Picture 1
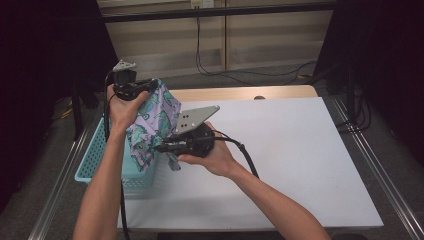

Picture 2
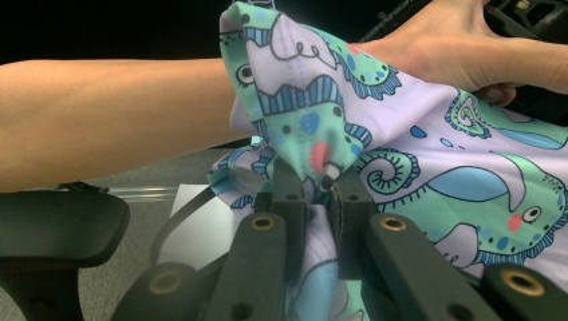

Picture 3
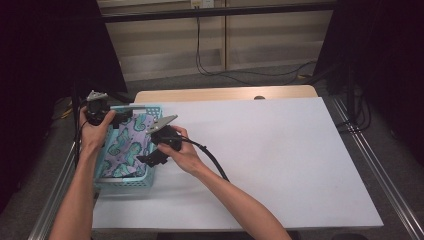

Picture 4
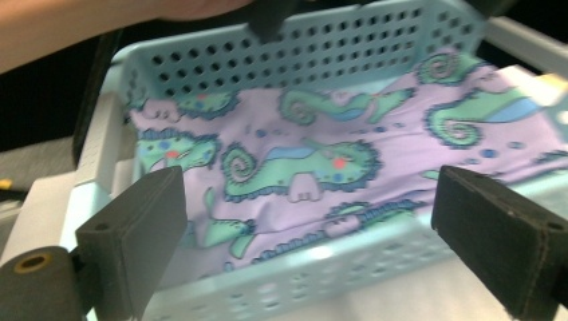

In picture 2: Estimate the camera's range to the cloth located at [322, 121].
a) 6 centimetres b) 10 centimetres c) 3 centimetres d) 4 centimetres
b

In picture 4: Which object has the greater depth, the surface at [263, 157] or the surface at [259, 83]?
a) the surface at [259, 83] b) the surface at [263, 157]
a

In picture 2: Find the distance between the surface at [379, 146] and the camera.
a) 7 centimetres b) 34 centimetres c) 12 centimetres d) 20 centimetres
c

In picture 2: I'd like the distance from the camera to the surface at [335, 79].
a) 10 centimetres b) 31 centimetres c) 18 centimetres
a

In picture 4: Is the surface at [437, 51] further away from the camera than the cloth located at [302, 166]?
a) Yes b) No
a

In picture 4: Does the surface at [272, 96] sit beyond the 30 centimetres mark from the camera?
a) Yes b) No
b

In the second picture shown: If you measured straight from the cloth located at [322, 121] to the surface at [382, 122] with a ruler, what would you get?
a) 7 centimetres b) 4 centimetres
b

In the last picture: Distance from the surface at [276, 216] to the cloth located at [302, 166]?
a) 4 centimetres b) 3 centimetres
a

